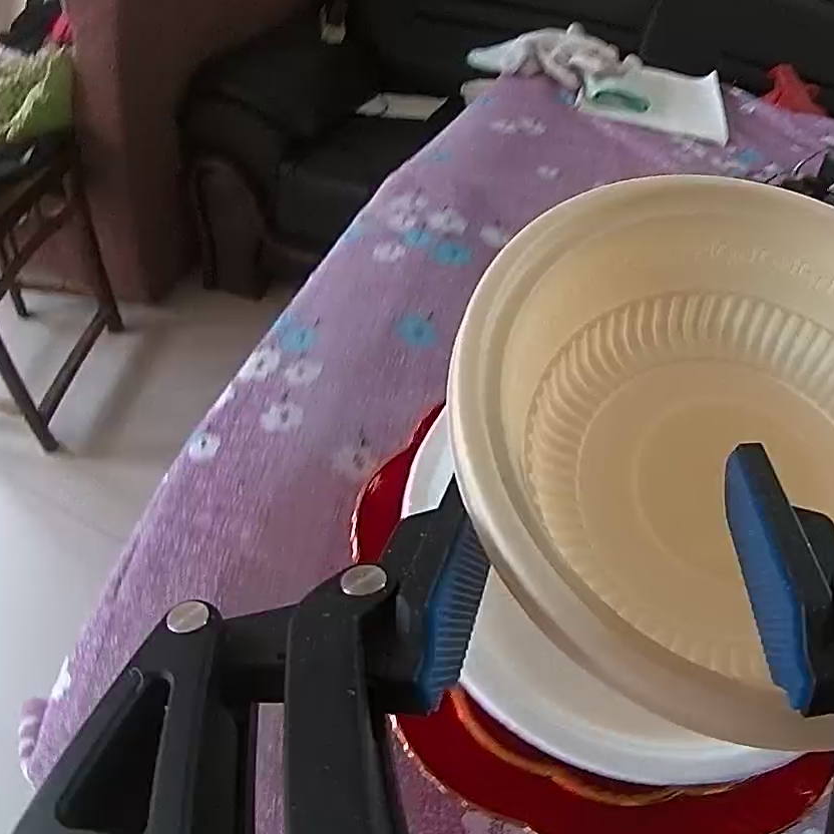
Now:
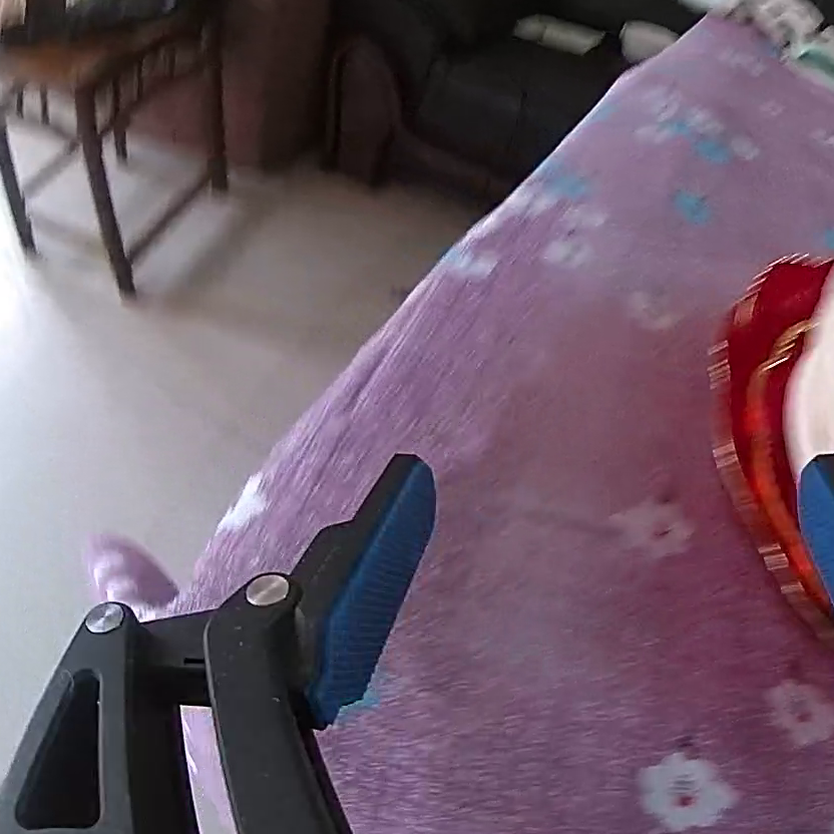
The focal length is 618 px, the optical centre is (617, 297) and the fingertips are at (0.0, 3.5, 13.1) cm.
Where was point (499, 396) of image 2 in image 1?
[211, 578]
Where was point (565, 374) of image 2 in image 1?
[270, 546]
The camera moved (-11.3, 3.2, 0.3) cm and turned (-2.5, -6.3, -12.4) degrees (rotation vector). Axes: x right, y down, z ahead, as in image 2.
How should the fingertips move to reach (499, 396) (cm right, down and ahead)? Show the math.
Match in image 1: (211, 578)
Lens distortion: too large to triangulate
Depth by eye ≈ 20.1 cm
Right of the camera = (x − centre x) × depth ÷ focal length = (499 − 617) × 20.1 ÷ 618 = -3.8 cm
Down from the camera = (y − centre y) × depth ÷ focal length = (396 − 297) × 20.1 ÷ 618 = 3.2 cm
Offset = (right, down, depth) − fingertips = (-3.8, 3.2, 20.1) − (0.0, 3.5, 13.1) = (-3.8, -0.3, 7.0) cm
Would the fingertips close on that exact spot? no
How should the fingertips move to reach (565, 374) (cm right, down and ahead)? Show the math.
Match in image 1: (270, 546)
Lens distortion: too large to triangulate
Depth by eye ≈ 21.8 cm
Right of the camera = (x − centre x) × depth ÷ focal length = (565 − 617) × 21.8 ÷ 618 = -1.8 cm
Down from the camera = (y − centre y) × depth ÷ focal length = (374 − 297) × 21.8 ÷ 618 = 2.7 cm
Offset = (right, down, depth) − fingertips = (-1.8, 2.7, 21.8) − (0.0, 3.5, 13.1) = (-1.8, -0.8, 8.7) cm
Would the fingertips close on that exact spot? no
